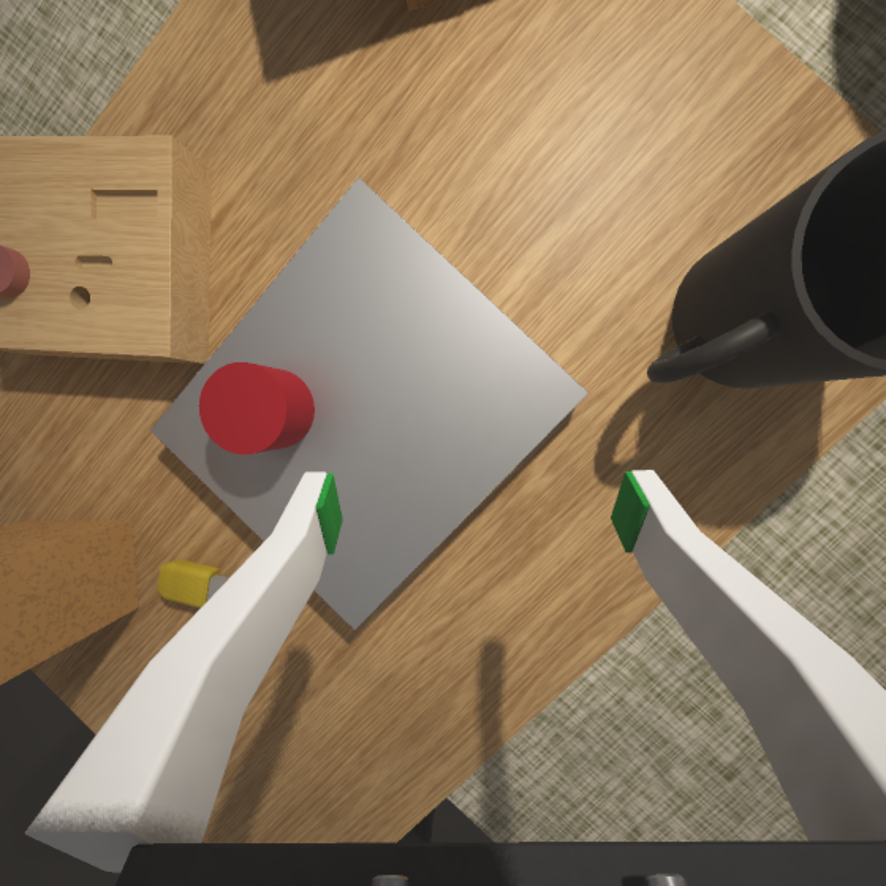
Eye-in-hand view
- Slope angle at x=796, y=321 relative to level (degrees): 90°
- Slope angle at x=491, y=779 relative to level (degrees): 0°
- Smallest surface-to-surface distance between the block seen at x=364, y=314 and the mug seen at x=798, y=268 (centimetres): 2.8 cm
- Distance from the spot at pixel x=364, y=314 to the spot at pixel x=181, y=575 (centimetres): 19.5 cm
